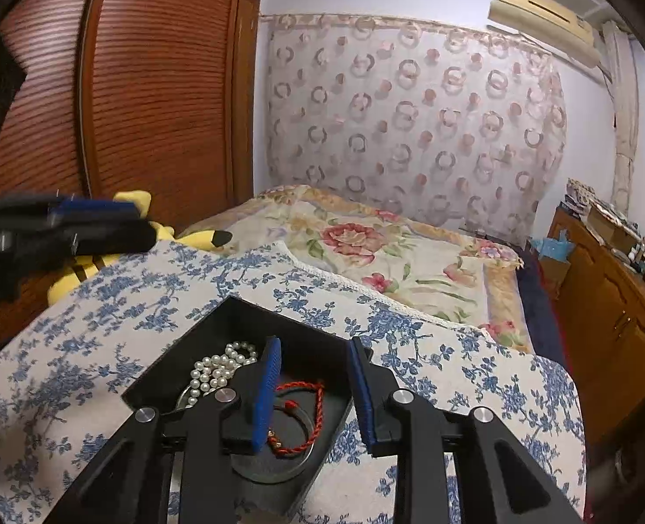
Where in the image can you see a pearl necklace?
[215, 370]

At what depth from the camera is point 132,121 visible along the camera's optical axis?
0.647 meters

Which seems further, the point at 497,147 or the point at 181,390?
the point at 497,147

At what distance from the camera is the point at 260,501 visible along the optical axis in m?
0.121

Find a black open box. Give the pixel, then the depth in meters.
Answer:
(237, 320), 0.222 meters

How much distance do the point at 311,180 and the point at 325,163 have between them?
0.199 meters

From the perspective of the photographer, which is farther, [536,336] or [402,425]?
[536,336]

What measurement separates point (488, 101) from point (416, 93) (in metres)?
0.519

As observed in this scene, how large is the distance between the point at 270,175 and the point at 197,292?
211.3cm

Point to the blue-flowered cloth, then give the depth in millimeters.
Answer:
(468, 377), 221 millimeters

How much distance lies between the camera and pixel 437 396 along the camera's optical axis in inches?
8.03

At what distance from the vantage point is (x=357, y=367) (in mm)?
95

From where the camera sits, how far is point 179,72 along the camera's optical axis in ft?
2.403

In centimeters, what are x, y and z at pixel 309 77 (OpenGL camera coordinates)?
(-8.4, 141.3, -171.0)

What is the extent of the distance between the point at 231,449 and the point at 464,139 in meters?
2.018

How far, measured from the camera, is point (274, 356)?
103 mm

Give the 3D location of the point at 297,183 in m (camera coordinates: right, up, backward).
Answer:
(-0.205, 0.659, -2.189)

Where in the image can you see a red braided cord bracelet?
[311, 421]

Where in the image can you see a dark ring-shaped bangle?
(287, 462)

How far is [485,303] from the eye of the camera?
768 mm

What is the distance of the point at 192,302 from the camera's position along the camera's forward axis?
0.946ft

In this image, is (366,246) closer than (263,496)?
No
